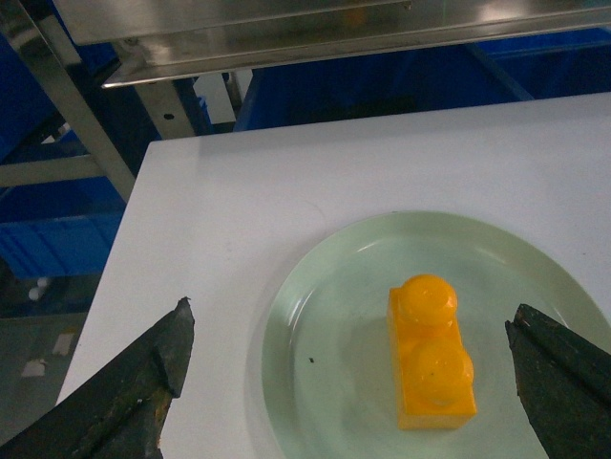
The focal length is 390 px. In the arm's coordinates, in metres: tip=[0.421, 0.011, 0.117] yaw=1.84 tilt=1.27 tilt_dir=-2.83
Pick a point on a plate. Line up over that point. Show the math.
Plate: pixel (314, 363)
Where the gripper would land: (366, 447)
Error right in the picture ≈ -0.024 m
Error up in the picture ≈ 0.043 m
Picture right, in the arm's axes = (cos(yaw), sin(yaw)) = (cos(1.84), sin(1.84)) = (-0.266, 0.964)
Picture up, in the arm's axes = (-sin(yaw), cos(yaw)) = (-0.964, -0.266)
Move = error right × picture right + error up × picture up = -0.024 × (-0.266, 0.964) + 0.043 × (-0.964, -0.266) = (-0.035, -0.035) m
Target = tip + move = (0.421, 0.011) + (-0.035, -0.035) = (0.386, -0.024) m
Distance to move = √((-0.035)² + (-0.035)²) = 0.049 m
Already lined up (within 0.02 m)? 0.049 ≥ 0.02, so no
